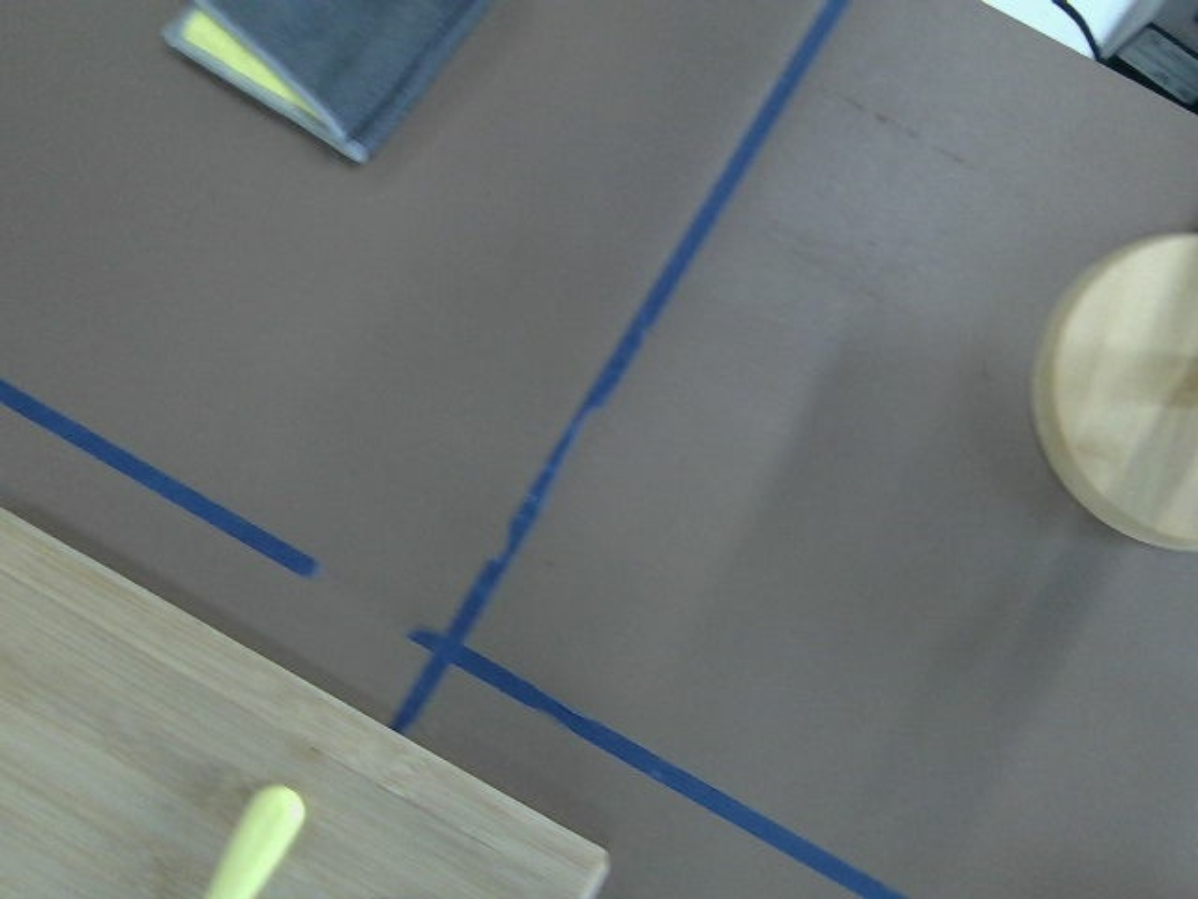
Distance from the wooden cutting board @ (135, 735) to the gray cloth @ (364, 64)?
0.313m

